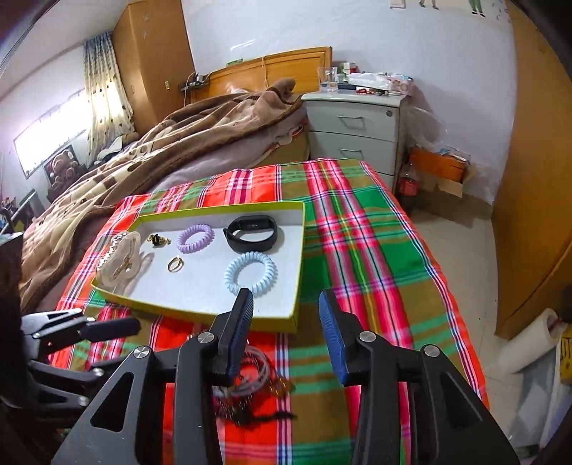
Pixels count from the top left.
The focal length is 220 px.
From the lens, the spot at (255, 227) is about 10.9 inches away.
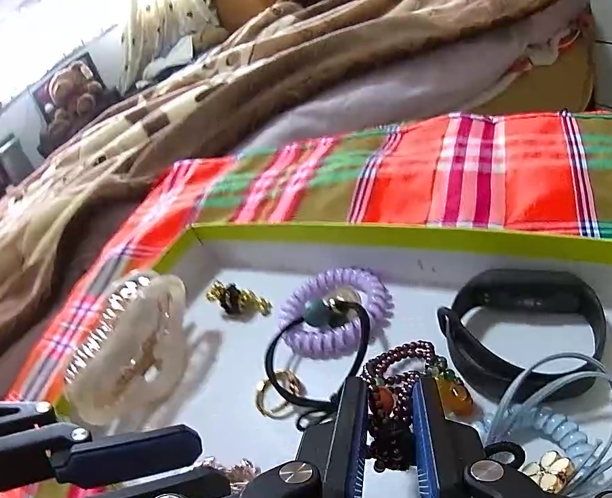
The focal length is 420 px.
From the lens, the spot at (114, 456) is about 5.1 inches away.
